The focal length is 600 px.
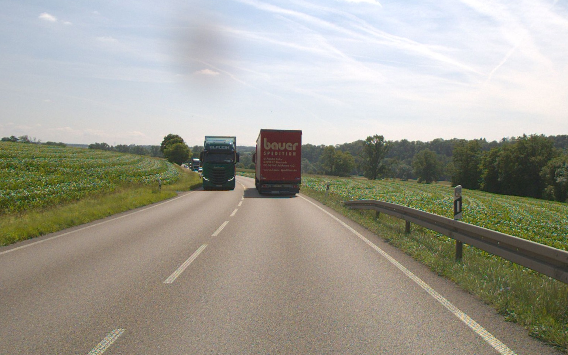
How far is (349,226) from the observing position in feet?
54.6

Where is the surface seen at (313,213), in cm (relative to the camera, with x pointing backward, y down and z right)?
(-2183, 125, 109)

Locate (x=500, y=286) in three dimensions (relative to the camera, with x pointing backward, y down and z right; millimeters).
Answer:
(-7202, 1268, 2656)

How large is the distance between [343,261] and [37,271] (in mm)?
4826

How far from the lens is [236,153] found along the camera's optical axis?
165 feet

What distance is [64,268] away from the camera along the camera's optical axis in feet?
31.3

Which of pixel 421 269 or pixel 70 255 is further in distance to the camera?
pixel 70 255

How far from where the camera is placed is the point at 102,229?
15.6m

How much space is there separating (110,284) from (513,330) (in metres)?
5.26

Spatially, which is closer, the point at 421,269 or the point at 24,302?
the point at 24,302

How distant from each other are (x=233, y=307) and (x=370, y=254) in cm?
474

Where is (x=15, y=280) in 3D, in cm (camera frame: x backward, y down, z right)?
(-848, 137, -373)

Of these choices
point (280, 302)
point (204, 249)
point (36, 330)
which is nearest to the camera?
point (36, 330)

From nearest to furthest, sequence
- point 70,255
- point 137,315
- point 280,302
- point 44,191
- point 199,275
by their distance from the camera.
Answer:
point 137,315 < point 280,302 < point 199,275 < point 70,255 < point 44,191

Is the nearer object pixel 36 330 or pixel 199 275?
pixel 36 330

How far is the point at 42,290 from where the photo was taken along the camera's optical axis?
790cm

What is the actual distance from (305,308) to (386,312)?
90 cm

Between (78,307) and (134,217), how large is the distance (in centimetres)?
1283

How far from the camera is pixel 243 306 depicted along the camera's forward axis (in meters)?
6.74

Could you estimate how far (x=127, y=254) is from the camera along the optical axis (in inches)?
435

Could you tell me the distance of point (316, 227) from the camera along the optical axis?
53.6 ft

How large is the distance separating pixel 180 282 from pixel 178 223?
30.5 ft

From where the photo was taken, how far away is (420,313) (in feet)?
21.3
